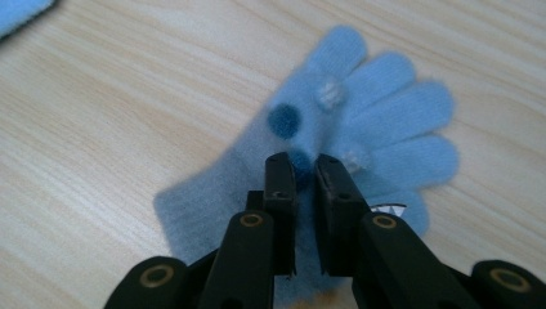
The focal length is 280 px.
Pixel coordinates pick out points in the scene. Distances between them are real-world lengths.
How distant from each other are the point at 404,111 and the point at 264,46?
0.224ft

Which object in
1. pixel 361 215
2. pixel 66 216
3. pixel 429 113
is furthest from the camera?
pixel 66 216

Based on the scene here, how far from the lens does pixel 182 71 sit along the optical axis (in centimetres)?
12.9

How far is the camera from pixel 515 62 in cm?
12.2

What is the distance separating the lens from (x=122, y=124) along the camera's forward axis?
4.99 inches

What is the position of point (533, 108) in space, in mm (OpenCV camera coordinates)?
(111, -19, 118)

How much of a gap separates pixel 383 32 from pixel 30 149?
17.0cm

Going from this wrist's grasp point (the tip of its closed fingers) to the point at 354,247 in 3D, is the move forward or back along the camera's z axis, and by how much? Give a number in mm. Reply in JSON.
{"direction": "back", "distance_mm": 39}

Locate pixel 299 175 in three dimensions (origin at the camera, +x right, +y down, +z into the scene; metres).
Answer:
(0.009, 0.008, 0.098)

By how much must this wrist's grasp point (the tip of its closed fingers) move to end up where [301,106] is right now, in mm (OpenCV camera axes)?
(2, -24, -11)

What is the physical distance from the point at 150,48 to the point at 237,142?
64 mm

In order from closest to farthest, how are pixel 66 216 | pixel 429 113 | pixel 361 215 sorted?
pixel 361 215
pixel 429 113
pixel 66 216

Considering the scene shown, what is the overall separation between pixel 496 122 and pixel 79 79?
189 mm

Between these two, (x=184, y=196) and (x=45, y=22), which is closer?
(x=184, y=196)

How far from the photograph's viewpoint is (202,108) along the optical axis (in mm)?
126

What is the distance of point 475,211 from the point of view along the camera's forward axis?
0.370ft

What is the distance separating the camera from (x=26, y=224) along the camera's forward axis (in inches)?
4.78

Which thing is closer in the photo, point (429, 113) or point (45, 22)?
point (429, 113)

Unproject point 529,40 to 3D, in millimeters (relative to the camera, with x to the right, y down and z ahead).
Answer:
(114, -50, 123)

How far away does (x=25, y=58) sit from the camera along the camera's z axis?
0.135 m

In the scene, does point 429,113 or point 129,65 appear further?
point 129,65

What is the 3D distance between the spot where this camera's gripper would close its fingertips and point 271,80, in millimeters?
43

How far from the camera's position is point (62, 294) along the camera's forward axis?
0.116m

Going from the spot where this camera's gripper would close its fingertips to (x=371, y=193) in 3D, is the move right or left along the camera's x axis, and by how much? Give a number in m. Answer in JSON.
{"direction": "right", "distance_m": 0.025}

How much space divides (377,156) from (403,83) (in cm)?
3.0

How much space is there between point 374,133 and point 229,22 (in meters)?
0.085

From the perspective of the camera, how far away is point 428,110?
0.099 meters
